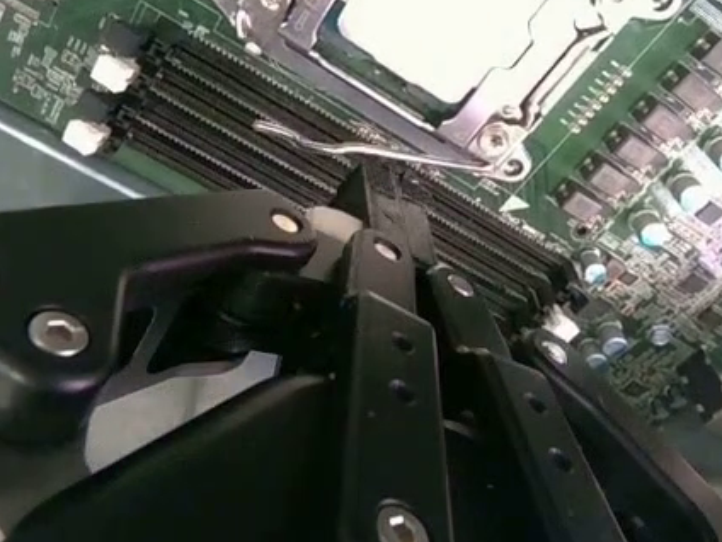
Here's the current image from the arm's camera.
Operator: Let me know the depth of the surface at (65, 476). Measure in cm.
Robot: 6.8cm
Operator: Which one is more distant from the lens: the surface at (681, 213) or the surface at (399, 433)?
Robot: The surface at (681, 213)
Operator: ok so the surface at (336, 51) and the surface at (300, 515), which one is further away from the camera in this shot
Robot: The surface at (336, 51)
